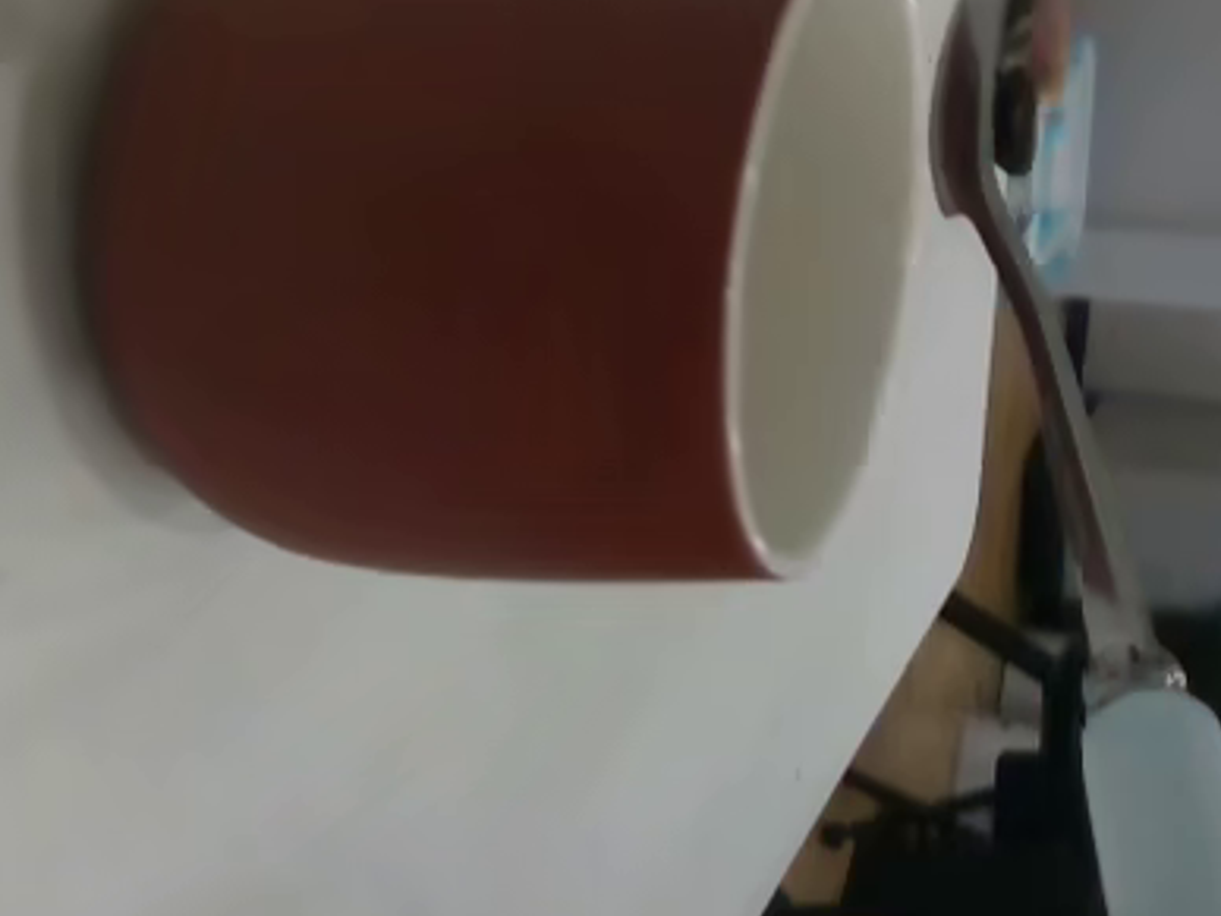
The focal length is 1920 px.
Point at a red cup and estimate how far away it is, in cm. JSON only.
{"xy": [448, 243], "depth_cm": 21.6}
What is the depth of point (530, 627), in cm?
40.8
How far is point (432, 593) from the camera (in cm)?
36.2
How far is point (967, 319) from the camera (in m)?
0.759
